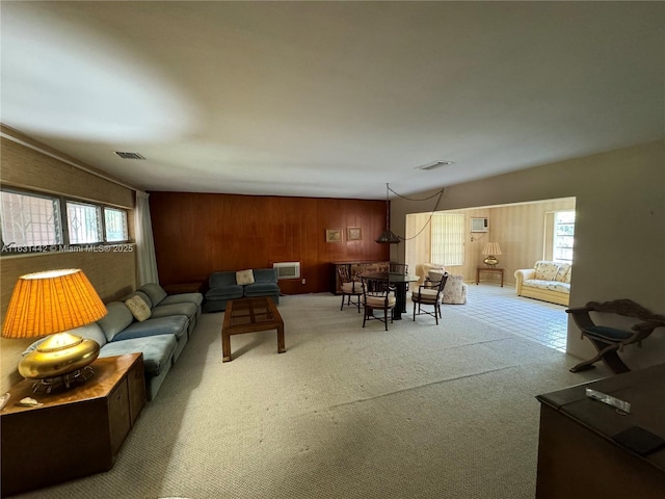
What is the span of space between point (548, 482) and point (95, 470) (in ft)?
8.60

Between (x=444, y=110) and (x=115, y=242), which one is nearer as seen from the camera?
(x=444, y=110)

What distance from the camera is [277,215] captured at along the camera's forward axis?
657 centimetres

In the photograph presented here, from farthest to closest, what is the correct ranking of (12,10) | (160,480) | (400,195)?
(400,195) → (160,480) → (12,10)

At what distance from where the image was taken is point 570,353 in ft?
11.2

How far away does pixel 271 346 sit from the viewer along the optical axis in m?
3.73

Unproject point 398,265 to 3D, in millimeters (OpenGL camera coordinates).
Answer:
(1669, -407, -6891)

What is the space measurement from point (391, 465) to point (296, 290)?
17.0 ft

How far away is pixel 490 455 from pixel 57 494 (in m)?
2.76

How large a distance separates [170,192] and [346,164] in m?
4.29

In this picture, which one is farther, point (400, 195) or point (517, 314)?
point (400, 195)

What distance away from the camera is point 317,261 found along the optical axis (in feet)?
22.9

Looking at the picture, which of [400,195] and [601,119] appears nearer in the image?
[601,119]

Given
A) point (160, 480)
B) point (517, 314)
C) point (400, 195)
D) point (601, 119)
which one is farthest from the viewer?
point (400, 195)

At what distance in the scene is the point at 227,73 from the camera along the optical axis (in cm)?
150

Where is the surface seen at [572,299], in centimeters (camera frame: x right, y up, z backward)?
(301, -63, -343)

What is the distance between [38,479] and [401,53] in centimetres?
321

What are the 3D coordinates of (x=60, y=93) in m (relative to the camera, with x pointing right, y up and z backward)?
(-1.68, 0.97, -1.68)

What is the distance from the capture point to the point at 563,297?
19.1 ft

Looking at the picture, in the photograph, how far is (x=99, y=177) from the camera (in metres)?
3.74

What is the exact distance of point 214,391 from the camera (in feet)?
8.80

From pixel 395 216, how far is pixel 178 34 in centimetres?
642

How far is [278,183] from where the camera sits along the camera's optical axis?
4.89 meters
